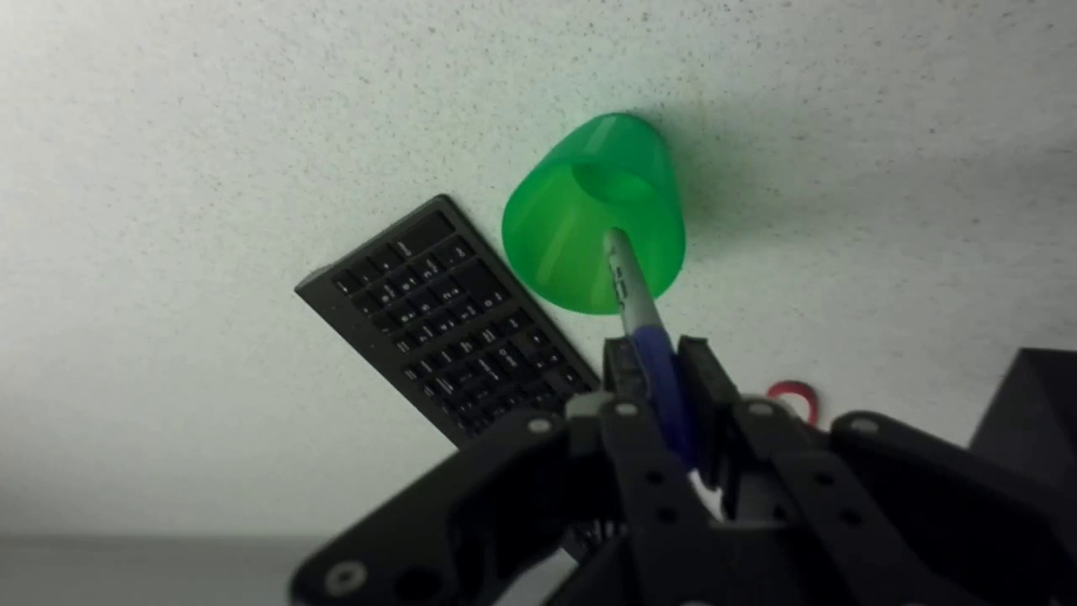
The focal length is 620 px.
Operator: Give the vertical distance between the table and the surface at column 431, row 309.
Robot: about 0.6 inches
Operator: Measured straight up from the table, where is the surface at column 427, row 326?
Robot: about 0.7 inches
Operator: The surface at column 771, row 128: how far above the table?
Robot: about 0.0 inches
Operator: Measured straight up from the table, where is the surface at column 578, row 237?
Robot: about 1.8 inches
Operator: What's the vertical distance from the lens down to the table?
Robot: about 11.7 inches
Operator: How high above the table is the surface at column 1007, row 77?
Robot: about 0.0 inches
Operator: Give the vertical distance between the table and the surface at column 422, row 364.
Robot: about 0.8 inches
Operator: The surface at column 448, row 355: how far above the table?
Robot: about 0.7 inches
